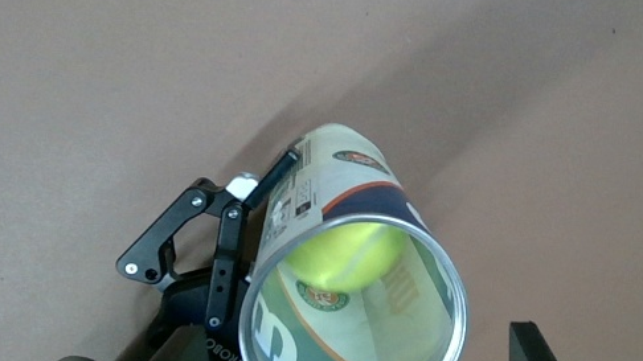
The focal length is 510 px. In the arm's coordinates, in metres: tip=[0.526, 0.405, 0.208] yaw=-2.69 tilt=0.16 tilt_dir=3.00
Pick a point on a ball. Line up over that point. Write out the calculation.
Ball: pixel (345, 257)
Spot straight below the gripper: (347, 249)
Error right in the picture ≈ -0.001 m
Error up in the picture ≈ -0.004 m
Picture right, in the arm's axes = (cos(yaw), sin(yaw)) = (cos(-2.69), sin(-2.69)) = (-0.900, -0.436)
Picture up, in the arm's axes = (-sin(yaw), cos(yaw)) = (0.436, -0.900)
Move = error right × picture right + error up × picture up = -0.001 × (-0.900, -0.436) + (-0.004) × (0.436, -0.900) = (-0.001, 0.004) m
New position = tip + move = (0.526, 0.405) + (-0.001, 0.004) = (0.525, 0.409) m
Distance to move = √((-0.001)² + 0.004²) = 0.004 m
Lined up already (within 0.02 m)? 0.004 < 0.02, so yes
